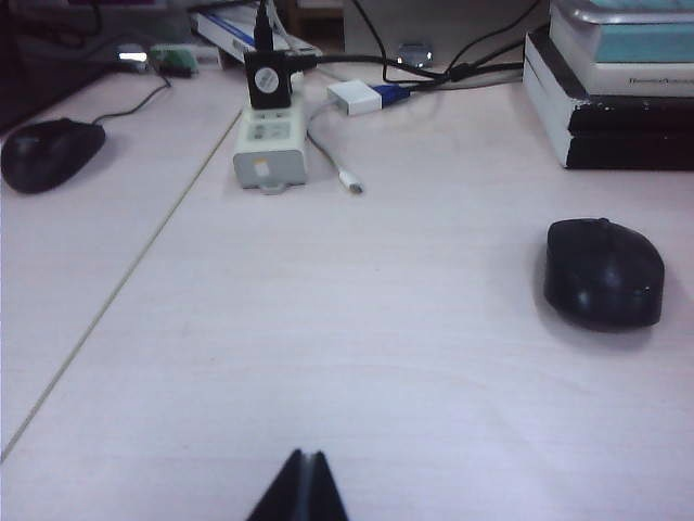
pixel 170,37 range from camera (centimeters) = 64.8
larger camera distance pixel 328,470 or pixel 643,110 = pixel 643,110
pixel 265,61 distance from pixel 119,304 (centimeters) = 24.3
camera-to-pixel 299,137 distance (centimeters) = 40.4
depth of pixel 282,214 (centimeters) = 37.7
